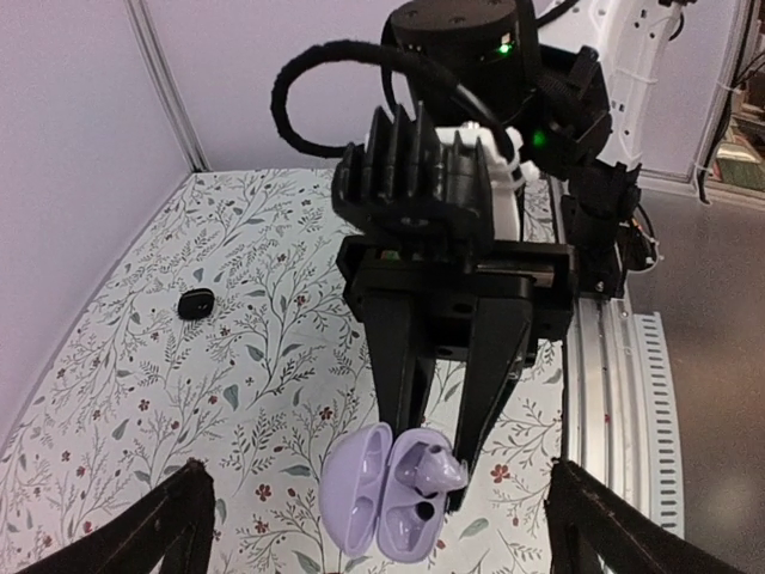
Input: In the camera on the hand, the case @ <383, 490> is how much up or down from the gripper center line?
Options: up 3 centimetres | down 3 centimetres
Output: down 3 centimetres
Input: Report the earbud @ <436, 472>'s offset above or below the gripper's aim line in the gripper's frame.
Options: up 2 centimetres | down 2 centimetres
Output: down 2 centimetres
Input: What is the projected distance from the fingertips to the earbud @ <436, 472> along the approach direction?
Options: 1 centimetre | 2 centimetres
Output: 2 centimetres
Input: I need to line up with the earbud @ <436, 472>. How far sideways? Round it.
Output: right 2 centimetres
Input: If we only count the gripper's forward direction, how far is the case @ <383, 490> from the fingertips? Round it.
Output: 2 centimetres
